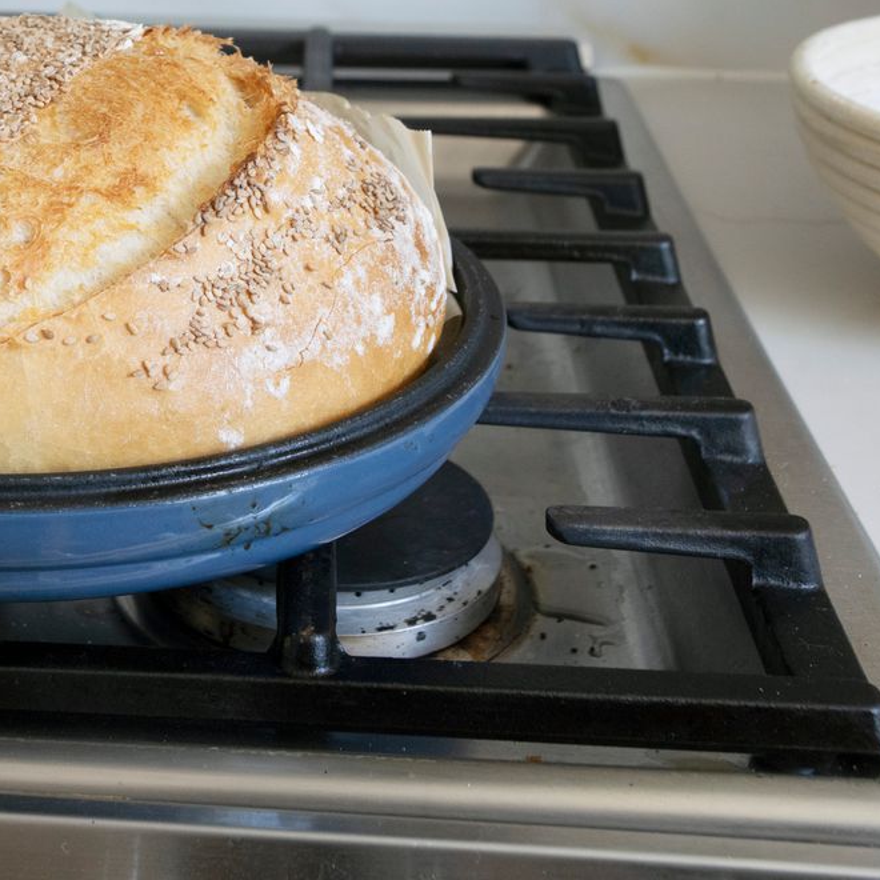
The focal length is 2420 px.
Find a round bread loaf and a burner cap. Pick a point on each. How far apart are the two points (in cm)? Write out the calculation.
Round bread loaf: at (26, 256), depth ≈ 64.5 cm
Burner cap: at (382, 580), depth ≈ 70.3 cm
Gap in the image plane ≈ 13.8 cm
Depth gap = 70.3 - 64.5 = 5.8 cm
Distance = √(gap in the image plane² + depth gap²) = √(13.8² + 5.8²) = 15.0 cm
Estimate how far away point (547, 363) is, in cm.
92.0
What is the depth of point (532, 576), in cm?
76.6
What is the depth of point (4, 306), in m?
0.638
